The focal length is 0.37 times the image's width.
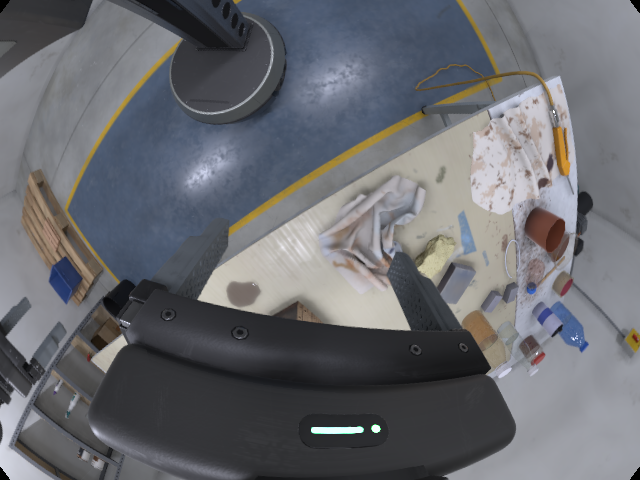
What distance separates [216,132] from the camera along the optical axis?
107.5 cm

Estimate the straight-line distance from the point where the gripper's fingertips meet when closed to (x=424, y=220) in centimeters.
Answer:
34.1

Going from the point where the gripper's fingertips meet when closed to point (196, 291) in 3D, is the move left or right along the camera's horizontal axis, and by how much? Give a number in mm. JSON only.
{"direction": "left", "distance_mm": 53}

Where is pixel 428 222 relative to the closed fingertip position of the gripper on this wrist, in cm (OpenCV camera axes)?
(21.5, -4.0, 27.1)

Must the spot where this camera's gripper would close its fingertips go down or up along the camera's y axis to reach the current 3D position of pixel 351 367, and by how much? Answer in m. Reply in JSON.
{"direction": "down", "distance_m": 0.026}

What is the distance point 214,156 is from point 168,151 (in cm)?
30.5

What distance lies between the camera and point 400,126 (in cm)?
109.9

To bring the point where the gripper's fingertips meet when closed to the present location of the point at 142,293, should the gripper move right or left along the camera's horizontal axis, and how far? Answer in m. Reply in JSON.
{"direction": "left", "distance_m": 0.058}

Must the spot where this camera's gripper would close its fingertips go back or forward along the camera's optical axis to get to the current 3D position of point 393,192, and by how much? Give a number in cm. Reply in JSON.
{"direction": "forward", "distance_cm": 22.5}

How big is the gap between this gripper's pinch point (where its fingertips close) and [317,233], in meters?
0.274

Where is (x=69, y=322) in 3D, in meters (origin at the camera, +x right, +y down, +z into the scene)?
(-2.553, 0.841, 1.313)

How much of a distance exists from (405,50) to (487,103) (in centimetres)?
63.8

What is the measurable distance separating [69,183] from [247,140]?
162.3cm

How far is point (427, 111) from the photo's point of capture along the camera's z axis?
1008mm

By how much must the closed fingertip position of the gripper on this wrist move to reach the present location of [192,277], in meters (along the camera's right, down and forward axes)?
(-0.051, 0.010, -0.061)

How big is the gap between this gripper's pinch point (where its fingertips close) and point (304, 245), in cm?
28.5

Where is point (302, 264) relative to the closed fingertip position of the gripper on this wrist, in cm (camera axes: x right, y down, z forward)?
(-2.9, 4.2, 30.2)

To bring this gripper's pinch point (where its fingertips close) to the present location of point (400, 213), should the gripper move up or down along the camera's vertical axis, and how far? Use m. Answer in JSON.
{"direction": "up", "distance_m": 0.054}

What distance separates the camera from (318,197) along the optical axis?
4.161 ft

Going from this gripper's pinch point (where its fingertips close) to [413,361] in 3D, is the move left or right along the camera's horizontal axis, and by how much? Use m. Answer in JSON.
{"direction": "right", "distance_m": 0.031}
